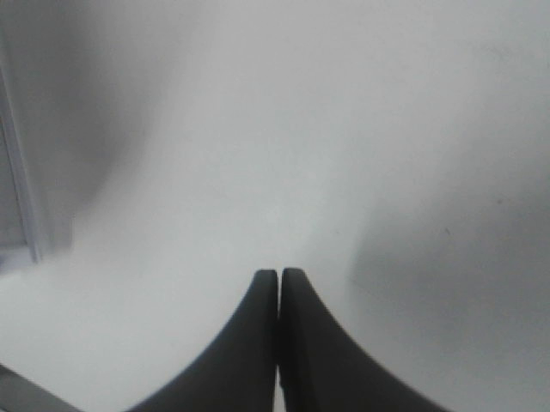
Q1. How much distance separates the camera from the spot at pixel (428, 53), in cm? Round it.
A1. Roughly 17 cm from the viewpoint.

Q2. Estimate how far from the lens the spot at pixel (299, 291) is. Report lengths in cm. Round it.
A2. Depth: 10 cm.

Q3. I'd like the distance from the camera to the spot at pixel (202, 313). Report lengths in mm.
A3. I'd estimate 194 mm.

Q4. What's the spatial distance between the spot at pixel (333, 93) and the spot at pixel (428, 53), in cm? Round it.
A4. Best guess: 4 cm.

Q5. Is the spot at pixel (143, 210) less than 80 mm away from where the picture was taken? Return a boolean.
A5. False

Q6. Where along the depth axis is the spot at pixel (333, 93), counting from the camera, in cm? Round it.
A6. Roughly 18 cm from the viewpoint.

